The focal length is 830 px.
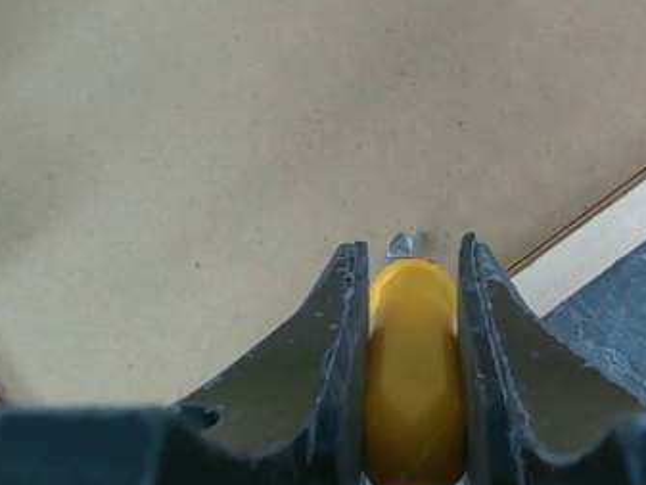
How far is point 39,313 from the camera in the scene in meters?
0.254

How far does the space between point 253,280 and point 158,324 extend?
0.030 meters

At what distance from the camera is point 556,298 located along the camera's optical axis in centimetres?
24.7

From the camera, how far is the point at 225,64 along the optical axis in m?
0.245

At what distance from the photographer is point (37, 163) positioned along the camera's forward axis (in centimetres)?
25.0

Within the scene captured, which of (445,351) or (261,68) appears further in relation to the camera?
(261,68)

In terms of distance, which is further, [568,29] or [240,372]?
[568,29]

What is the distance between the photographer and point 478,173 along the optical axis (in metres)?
0.250

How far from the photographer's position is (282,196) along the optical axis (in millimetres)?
247

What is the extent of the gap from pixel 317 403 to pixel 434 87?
0.582ft

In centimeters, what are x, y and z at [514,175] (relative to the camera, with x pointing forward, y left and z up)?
(25.0, -5.9, 2.1)

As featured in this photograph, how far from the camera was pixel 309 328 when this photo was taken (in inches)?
4.08

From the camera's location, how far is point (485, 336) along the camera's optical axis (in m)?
0.098

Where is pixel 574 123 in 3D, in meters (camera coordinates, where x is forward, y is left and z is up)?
(0.248, -0.078, 0.037)

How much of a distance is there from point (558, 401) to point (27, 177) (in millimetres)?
204

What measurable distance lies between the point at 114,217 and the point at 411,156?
88 millimetres

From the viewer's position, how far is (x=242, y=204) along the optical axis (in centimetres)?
24.8

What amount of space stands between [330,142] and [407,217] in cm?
3.2

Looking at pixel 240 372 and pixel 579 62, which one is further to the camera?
pixel 579 62

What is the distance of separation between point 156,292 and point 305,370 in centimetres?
16.8

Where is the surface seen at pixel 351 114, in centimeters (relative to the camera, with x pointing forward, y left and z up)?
(24.5, -0.9, 3.8)
